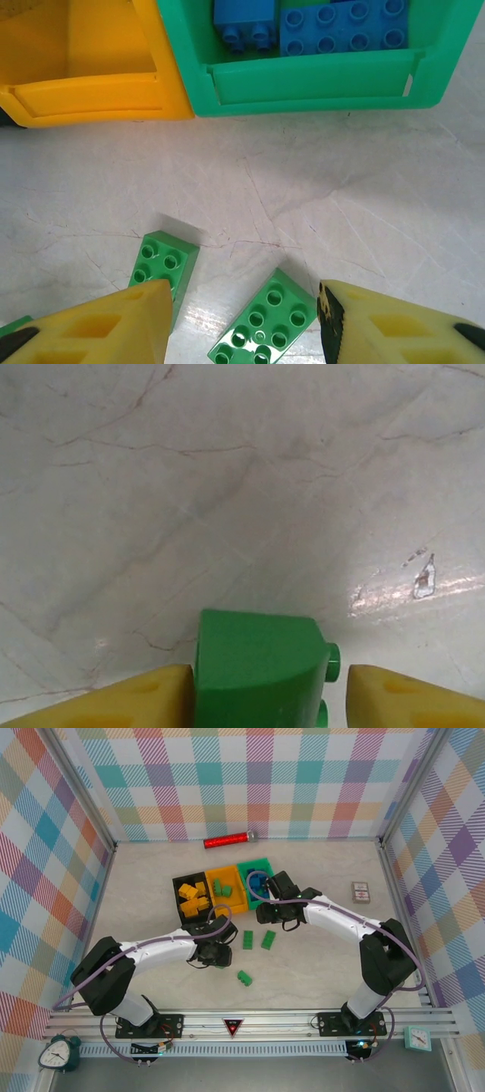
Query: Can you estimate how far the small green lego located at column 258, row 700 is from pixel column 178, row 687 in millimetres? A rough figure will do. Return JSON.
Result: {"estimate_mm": 15}
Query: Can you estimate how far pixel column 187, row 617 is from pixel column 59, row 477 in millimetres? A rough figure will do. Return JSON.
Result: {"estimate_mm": 44}
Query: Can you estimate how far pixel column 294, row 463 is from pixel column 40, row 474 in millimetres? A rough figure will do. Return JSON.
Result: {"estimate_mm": 56}
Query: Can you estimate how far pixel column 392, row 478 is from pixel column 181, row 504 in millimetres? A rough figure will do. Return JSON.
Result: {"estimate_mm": 50}
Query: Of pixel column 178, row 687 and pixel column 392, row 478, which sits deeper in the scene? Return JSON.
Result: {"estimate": "pixel column 392, row 478"}
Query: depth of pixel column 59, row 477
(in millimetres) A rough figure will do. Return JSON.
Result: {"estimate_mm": 97}
